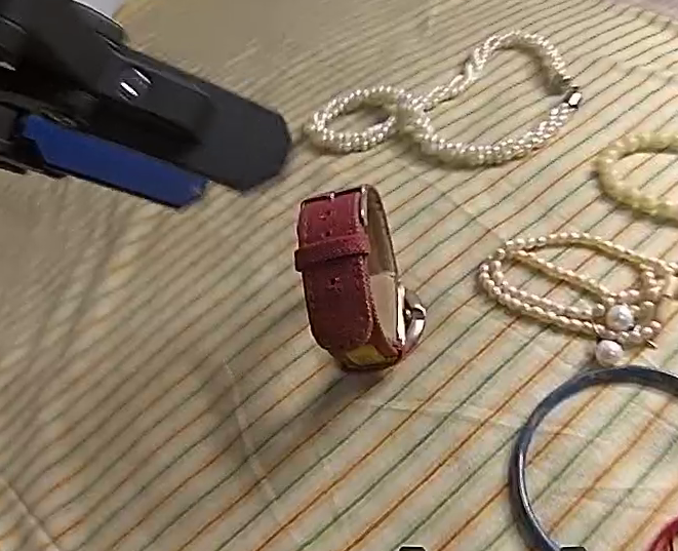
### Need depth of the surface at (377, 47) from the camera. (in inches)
Its depth is about 13.8 inches.

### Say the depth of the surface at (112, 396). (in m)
About 0.230 meters from the camera.

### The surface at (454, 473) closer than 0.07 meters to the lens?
no

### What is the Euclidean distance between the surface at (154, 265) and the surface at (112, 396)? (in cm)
~6.4 centimeters

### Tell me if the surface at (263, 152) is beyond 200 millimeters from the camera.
no

